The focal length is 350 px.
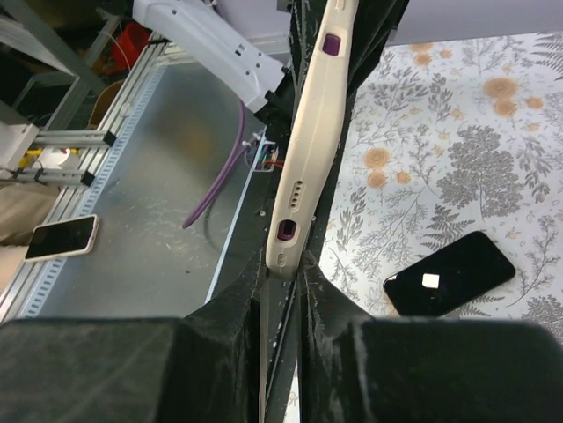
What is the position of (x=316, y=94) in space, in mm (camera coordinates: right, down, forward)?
(9, -34, 98)

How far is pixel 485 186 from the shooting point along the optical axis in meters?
0.472

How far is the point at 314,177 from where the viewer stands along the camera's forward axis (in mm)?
98

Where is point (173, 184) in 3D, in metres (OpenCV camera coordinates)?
(-0.213, -0.059, 0.660)

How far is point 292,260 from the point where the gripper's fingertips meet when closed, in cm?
3.3

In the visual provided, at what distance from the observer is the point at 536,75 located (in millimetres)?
525

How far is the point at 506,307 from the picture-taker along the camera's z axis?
0.401 meters

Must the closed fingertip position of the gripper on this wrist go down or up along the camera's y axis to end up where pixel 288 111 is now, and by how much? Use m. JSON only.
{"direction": "up", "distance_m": 0.159}

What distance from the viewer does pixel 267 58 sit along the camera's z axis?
463 millimetres

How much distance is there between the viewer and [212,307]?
86mm

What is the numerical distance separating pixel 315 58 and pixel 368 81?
22.44 inches

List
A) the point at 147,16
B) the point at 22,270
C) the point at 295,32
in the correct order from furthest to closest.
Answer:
the point at 22,270
the point at 147,16
the point at 295,32

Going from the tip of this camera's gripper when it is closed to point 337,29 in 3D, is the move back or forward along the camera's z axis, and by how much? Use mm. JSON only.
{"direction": "back", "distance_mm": 25}

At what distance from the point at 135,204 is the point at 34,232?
0.797ft

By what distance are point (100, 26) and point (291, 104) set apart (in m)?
2.814

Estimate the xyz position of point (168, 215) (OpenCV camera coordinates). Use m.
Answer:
(-0.213, 0.000, 0.628)

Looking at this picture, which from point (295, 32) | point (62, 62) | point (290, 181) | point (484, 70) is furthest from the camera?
point (62, 62)

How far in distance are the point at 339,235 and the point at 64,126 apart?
2170mm

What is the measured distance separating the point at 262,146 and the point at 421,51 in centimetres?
33.6

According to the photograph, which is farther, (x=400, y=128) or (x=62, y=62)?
(x=62, y=62)

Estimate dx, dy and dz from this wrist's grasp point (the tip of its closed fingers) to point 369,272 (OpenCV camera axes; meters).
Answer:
(0.116, 0.059, 0.320)

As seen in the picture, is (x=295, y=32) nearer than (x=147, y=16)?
Yes

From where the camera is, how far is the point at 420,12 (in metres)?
0.636

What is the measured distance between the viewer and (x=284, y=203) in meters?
0.104

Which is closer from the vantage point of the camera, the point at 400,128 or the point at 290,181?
the point at 290,181

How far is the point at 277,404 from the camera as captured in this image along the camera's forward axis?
17.06 inches

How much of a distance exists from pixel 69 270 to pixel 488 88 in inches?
31.46
